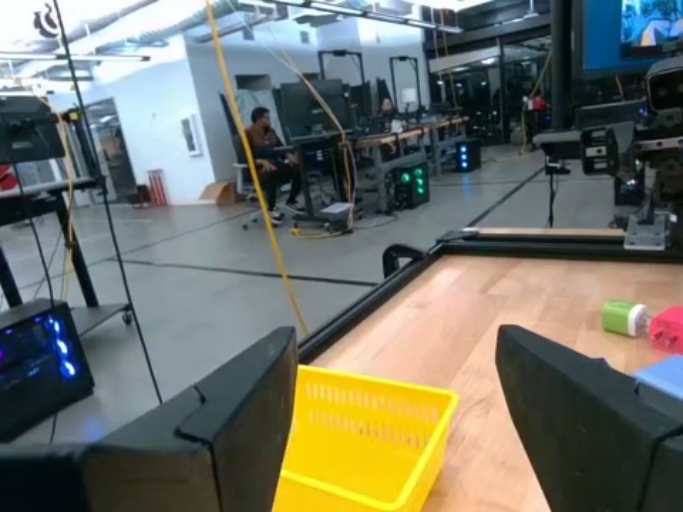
If every pixel's x were replaced by width minus x, which side would the blue block located at (679, 376) land on, right or left?
Answer:
left
If the image gets a direction arrow showing which way the pink block located at (679, 324) must move to reach the gripper, does it point right or left?
Answer:
left
Which sideways error, right or left from the camera's view, does the gripper have when the blue block located at (679, 376) is the reference?
Answer:
left
